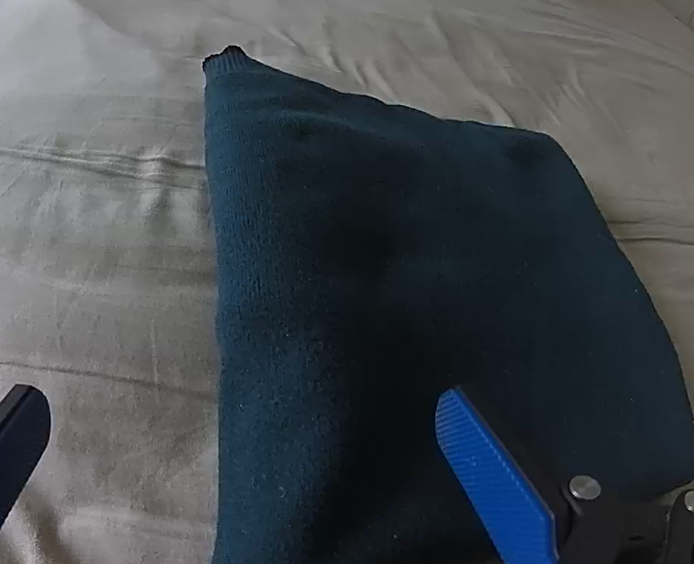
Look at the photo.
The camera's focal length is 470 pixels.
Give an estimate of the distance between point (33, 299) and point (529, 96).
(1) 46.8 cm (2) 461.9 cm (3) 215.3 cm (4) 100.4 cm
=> (1) 46.8 cm
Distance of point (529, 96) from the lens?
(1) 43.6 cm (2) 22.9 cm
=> (1) 43.6 cm
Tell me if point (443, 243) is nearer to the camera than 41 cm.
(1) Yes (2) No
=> (1) Yes
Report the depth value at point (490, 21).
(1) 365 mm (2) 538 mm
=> (2) 538 mm
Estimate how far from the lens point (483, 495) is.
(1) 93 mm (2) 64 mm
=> (1) 93 mm
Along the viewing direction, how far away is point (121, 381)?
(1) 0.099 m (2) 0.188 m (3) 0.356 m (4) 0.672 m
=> (2) 0.188 m
